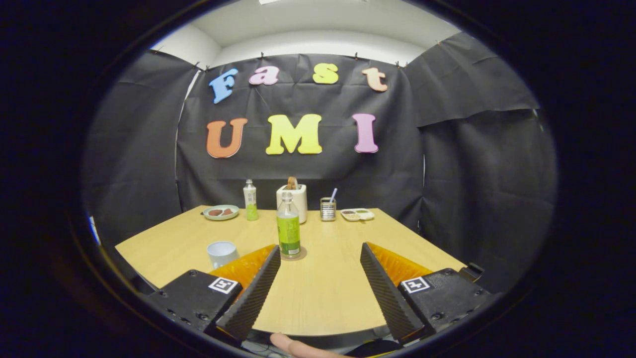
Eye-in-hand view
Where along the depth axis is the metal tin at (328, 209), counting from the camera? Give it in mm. about 752 mm
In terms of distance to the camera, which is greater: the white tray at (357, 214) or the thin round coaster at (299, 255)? the white tray
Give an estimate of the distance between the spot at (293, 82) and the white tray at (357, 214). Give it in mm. about 1061 mm
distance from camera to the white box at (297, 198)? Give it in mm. about 663 mm
